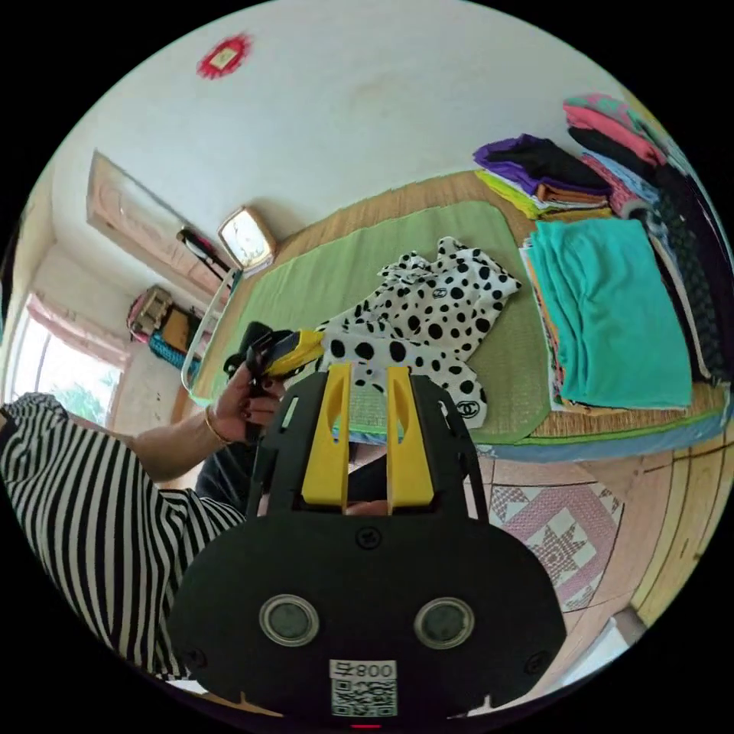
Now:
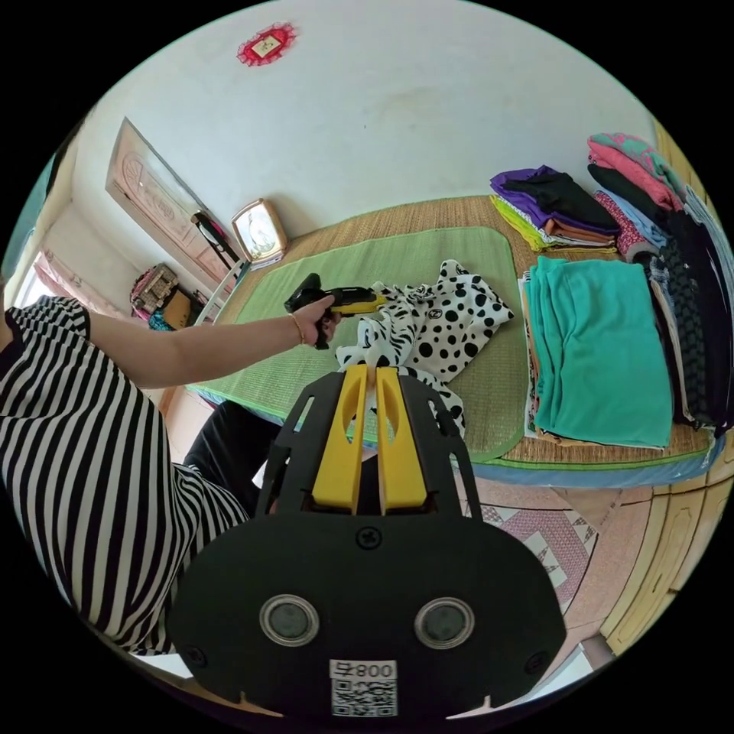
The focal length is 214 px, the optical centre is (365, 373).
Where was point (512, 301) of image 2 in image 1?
[517, 271]
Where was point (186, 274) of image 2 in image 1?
[179, 291]
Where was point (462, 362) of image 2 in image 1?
[475, 339]
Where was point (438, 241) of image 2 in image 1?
[430, 221]
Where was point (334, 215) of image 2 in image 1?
[320, 211]
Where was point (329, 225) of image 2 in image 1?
[316, 222]
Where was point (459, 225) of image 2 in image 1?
[449, 203]
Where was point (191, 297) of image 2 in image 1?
[188, 314]
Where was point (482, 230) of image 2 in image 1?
[473, 204]
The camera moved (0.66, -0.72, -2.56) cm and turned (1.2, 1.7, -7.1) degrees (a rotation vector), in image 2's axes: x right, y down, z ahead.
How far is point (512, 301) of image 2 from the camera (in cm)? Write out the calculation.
In image 1: (517, 271)
Lens distortion: too large to triangulate
Depth: about 38.8 cm
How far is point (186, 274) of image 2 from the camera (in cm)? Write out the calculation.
In image 1: (179, 291)
Lens distortion: too large to triangulate
Depth: about 149.6 cm
